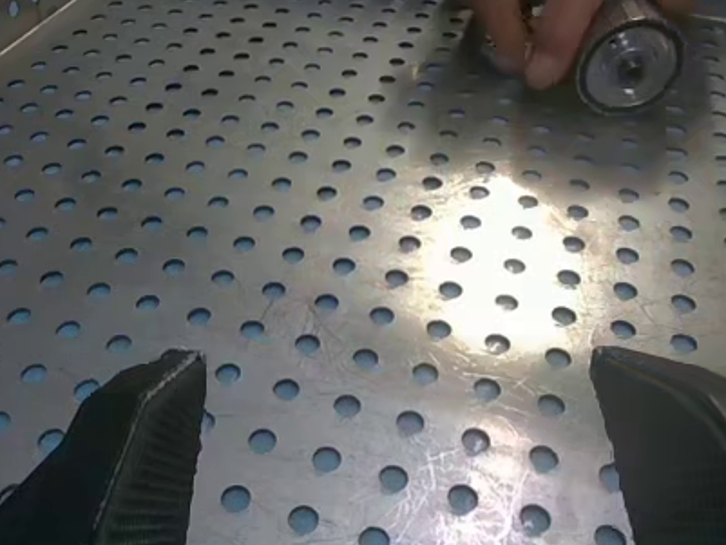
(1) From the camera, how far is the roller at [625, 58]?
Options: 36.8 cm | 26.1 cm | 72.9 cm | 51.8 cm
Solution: 26.1 cm
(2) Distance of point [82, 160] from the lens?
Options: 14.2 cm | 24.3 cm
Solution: 24.3 cm
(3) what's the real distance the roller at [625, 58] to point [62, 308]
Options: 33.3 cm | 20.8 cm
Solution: 20.8 cm
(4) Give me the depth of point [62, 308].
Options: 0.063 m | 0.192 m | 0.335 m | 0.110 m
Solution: 0.192 m
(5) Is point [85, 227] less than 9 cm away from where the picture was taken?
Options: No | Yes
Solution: No
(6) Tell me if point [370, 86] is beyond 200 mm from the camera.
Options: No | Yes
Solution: Yes
